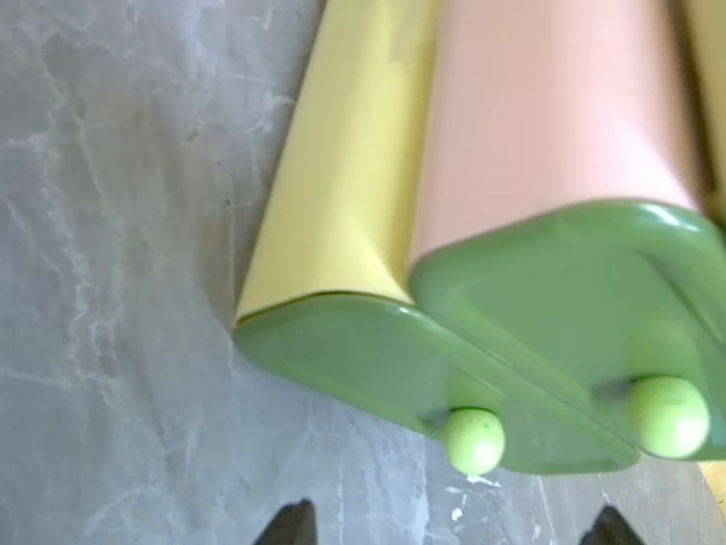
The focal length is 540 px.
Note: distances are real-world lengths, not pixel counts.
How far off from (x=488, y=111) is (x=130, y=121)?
0.395 feet

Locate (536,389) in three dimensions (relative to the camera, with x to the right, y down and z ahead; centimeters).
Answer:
(5.8, 3.6, 17.6)

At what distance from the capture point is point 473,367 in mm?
166

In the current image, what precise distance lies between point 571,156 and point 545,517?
26.7 cm

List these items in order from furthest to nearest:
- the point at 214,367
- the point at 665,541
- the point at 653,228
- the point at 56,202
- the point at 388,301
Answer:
the point at 665,541 > the point at 214,367 > the point at 56,202 > the point at 388,301 > the point at 653,228

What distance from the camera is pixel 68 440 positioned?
0.511ft

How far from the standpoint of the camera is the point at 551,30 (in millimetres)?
123

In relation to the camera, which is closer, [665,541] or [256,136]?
[256,136]

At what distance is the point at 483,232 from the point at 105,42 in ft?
0.473

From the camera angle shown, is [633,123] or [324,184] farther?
[324,184]

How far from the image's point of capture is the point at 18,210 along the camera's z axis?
158 millimetres

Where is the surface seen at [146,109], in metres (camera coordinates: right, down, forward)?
(-0.071, -0.052, 0.190)

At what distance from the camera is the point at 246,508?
18.6 centimetres

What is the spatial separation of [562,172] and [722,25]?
0.043 metres

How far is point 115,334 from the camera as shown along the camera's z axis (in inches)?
6.66

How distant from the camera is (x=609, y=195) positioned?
97 millimetres

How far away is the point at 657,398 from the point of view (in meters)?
0.155
